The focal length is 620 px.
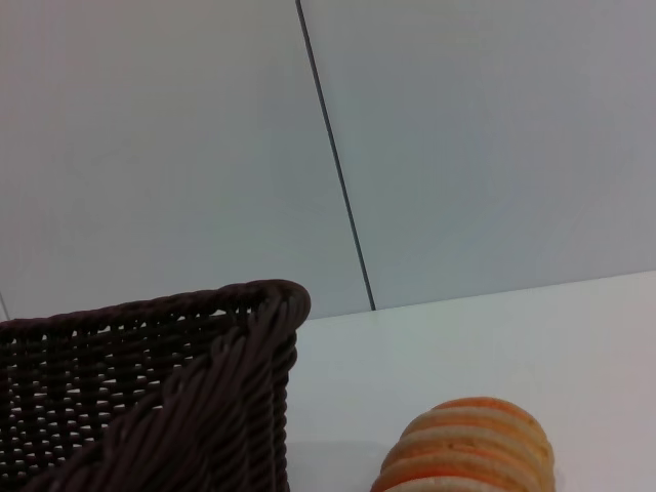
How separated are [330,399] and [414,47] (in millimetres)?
268

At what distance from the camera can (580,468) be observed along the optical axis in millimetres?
346

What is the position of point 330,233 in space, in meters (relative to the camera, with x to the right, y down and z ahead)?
(-0.004, -0.013, 0.542)

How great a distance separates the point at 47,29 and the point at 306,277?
29.7 centimetres

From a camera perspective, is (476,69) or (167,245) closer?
(476,69)

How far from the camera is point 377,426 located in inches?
16.79

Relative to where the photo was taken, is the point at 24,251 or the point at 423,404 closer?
the point at 423,404

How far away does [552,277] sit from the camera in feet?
1.708

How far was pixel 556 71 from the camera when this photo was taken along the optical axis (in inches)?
17.65

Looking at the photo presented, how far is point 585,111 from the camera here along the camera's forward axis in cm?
46.0

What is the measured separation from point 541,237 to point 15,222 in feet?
1.586

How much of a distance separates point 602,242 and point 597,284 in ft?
0.113

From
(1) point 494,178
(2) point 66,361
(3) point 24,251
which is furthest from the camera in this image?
(3) point 24,251

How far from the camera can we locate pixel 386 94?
1.571ft

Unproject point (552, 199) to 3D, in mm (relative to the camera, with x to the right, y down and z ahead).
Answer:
(172, -38, 493)

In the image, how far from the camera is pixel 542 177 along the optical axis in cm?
48.7

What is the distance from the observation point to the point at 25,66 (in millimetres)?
529

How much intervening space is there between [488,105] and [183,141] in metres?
0.252

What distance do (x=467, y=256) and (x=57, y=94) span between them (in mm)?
376

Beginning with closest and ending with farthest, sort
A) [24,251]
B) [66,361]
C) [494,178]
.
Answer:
[66,361] → [494,178] → [24,251]

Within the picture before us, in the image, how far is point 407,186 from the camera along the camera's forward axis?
511 millimetres

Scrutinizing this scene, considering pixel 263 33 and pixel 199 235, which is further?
pixel 199 235

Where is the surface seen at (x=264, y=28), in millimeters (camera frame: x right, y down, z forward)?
(-53, -166, 471)
